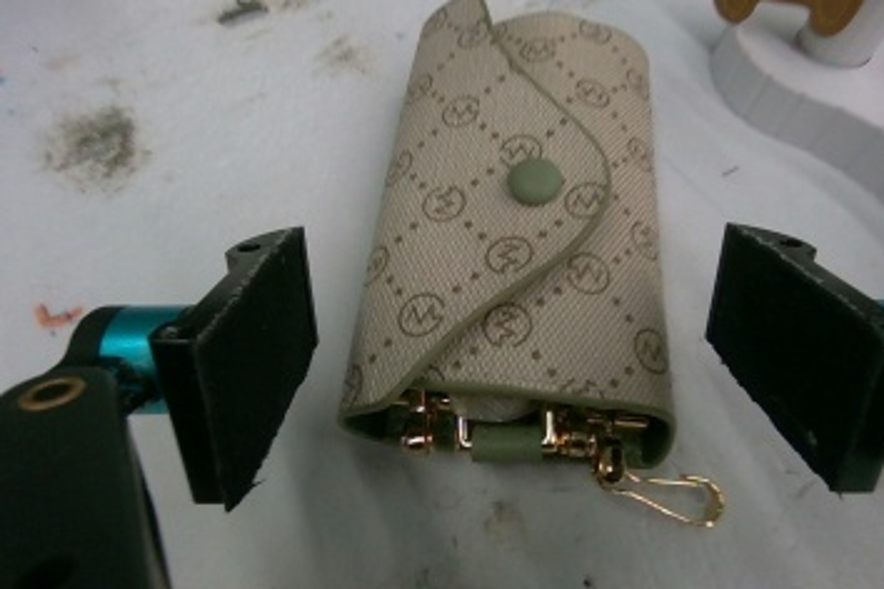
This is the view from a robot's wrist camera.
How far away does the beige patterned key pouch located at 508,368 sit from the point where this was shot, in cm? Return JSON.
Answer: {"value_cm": 9.1}
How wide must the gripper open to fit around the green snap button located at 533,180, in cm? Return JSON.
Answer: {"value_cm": 1.0}
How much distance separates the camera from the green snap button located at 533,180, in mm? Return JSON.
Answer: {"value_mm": 101}
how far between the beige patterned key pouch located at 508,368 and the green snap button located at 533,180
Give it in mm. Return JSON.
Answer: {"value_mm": 35}
